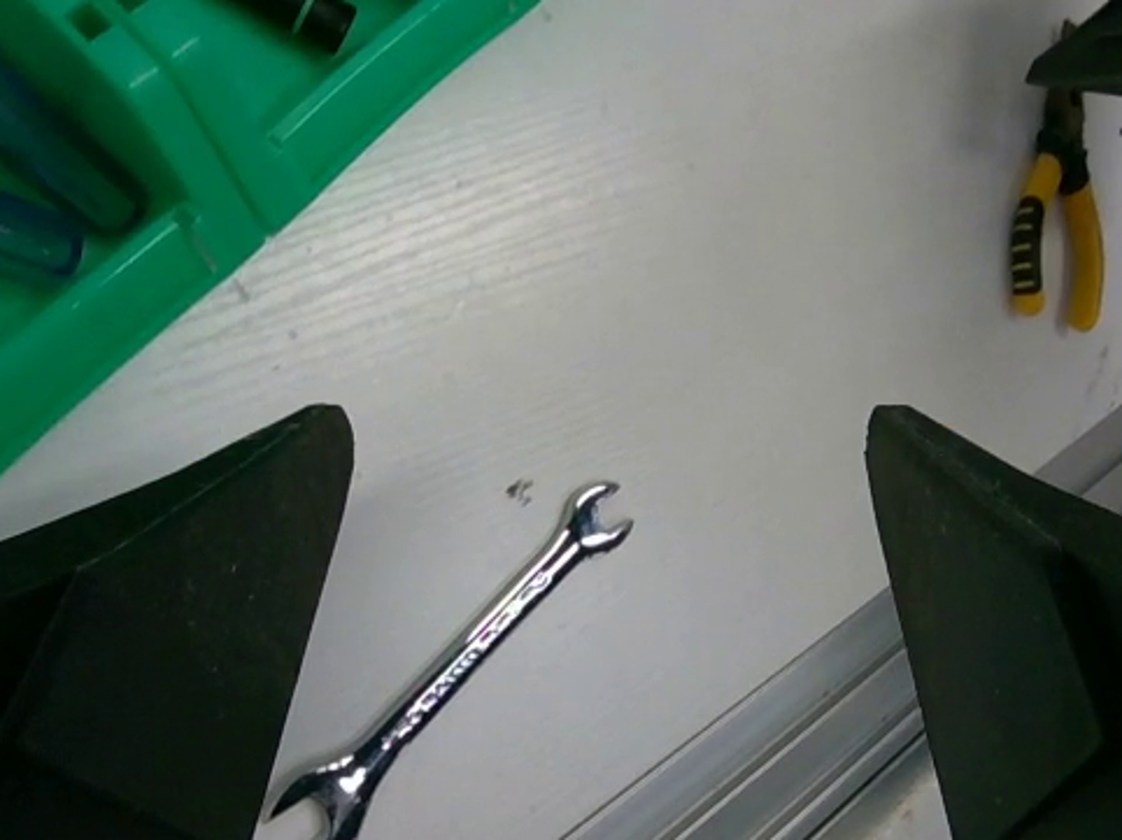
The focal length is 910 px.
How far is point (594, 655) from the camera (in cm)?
32.2
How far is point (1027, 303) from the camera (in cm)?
44.0
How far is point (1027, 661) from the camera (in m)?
0.089
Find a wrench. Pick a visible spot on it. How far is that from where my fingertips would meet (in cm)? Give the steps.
Where the fingertips would meet: at (606, 424), depth ≈ 14.9 cm
Wrench: at (343, 787), depth ≈ 27.2 cm
Ahead = object depth - fingertip depth = 27.2 - 14.9 = 12.3 cm
Right of the fingertips ≈ -8.4 cm
Down from the fingertips ≈ 12.3 cm
Straight-line distance = √(ahead² + right² + down²) = √(12.3² + (-8.4)² + 12.3²) = 19.3 cm
